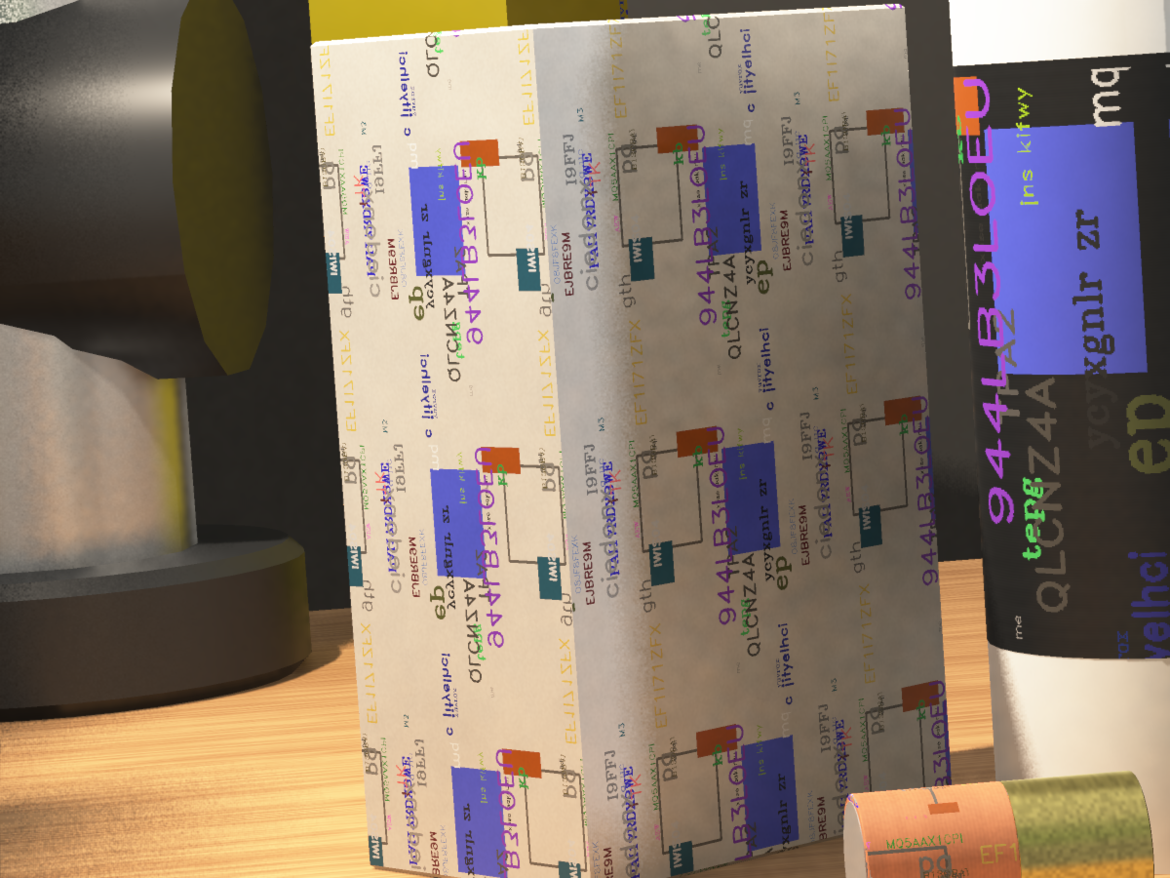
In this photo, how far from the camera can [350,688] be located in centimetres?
109.3

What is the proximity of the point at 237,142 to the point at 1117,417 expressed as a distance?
413mm

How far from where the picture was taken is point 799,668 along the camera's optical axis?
828 millimetres

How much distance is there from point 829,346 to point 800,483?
28 millimetres

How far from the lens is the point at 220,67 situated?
111.9 centimetres

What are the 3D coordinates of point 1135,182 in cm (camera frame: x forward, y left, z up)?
(76.8, -10.0, 4.6)

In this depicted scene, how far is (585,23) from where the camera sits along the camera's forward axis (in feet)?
2.58

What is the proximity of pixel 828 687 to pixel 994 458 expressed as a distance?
0.07 metres

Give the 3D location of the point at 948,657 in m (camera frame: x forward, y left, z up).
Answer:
(1.076, -0.092, -0.055)

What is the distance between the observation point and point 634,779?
2.618 ft

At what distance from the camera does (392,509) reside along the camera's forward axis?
821 mm

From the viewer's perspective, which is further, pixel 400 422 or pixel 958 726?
pixel 958 726

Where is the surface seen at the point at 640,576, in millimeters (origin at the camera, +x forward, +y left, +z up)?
(798, -10, -26)

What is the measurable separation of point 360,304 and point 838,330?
9.4cm

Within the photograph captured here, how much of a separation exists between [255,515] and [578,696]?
2.485 feet

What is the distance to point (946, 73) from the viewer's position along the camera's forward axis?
1546mm

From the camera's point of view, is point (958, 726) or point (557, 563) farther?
point (958, 726)

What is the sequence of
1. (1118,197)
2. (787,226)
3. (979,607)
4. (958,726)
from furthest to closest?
1. (979,607)
2. (958,726)
3. (787,226)
4. (1118,197)

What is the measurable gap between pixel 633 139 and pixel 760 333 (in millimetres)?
49

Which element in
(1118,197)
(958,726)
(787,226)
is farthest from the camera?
(958,726)

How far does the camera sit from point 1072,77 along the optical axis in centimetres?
77.0

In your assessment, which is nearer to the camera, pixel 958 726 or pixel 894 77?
pixel 894 77

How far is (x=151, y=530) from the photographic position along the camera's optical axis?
43.72 inches
